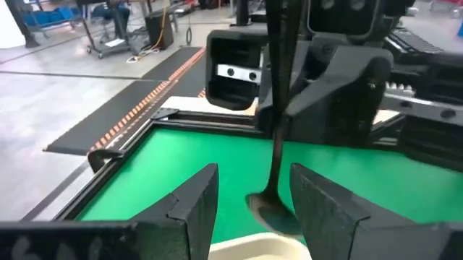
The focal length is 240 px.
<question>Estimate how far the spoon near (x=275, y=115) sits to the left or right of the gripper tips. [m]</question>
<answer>0.009 m right</answer>
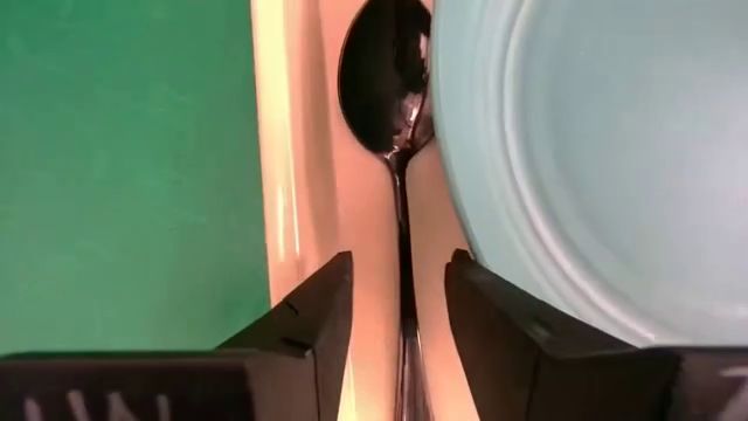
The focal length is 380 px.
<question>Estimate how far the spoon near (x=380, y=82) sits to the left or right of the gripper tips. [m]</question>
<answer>0.008 m left</answer>
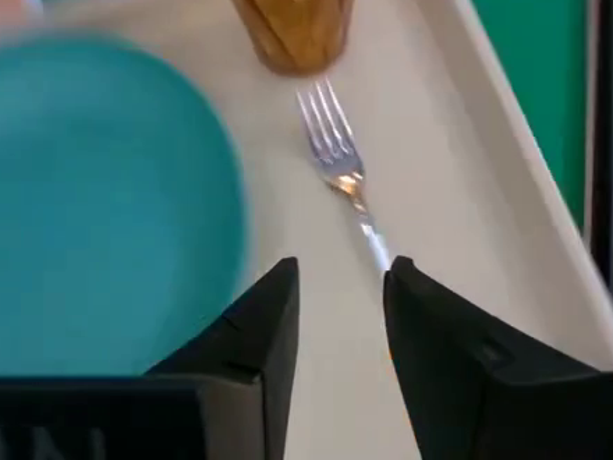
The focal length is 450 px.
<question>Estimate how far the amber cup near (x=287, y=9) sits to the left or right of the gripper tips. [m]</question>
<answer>0.022 m left</answer>
